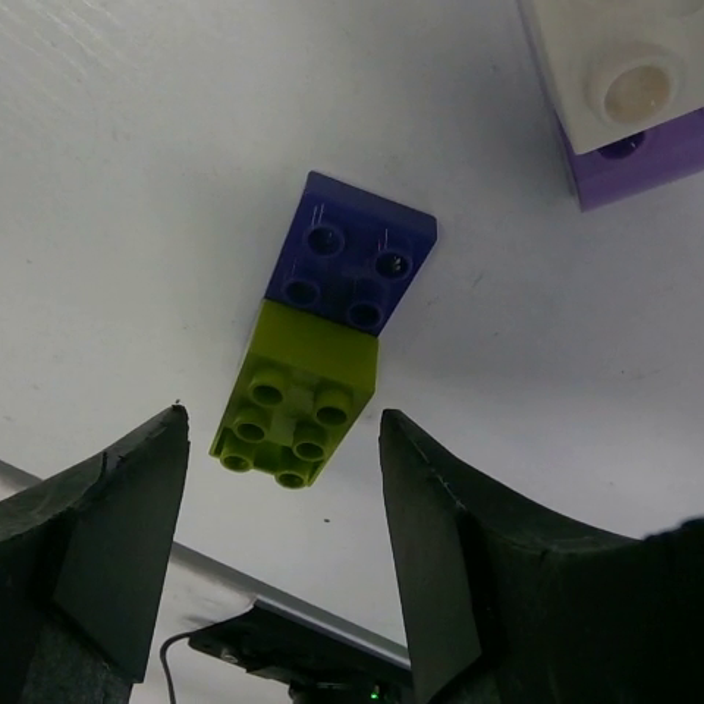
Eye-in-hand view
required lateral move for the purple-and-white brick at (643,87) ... right
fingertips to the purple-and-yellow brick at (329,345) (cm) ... 2.4
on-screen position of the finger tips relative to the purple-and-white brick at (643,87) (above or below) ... below
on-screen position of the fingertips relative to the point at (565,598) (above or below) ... above
